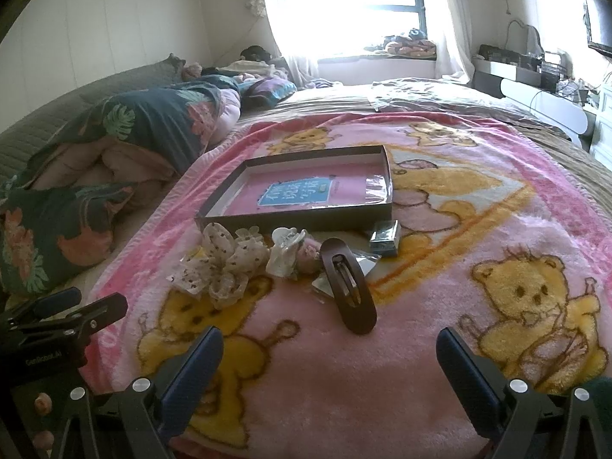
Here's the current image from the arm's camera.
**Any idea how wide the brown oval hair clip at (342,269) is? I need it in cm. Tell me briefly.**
The brown oval hair clip at (342,269) measures 3.2 centimetres across.

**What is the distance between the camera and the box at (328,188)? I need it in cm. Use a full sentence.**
The box at (328,188) lies at roughly 44.0 centimetres from the camera.

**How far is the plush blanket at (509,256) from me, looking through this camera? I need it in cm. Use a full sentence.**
From the look of it, the plush blanket at (509,256) is 27.1 centimetres from the camera.

